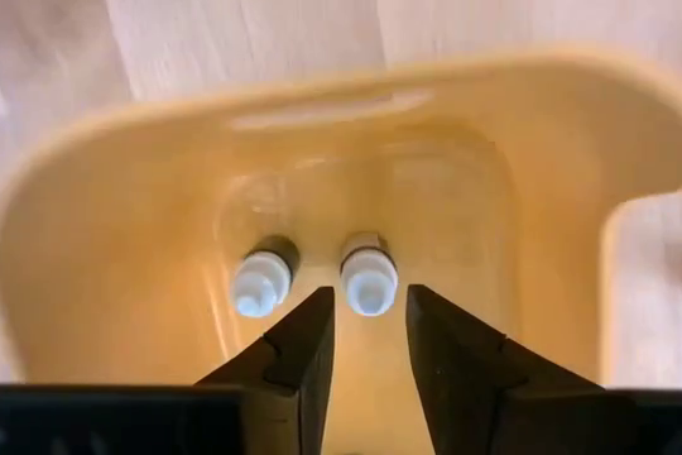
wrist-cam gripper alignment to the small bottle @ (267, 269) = 3.1 cm to the left, 0.2 cm up
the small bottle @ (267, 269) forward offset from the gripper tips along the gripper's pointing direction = 1.6 cm
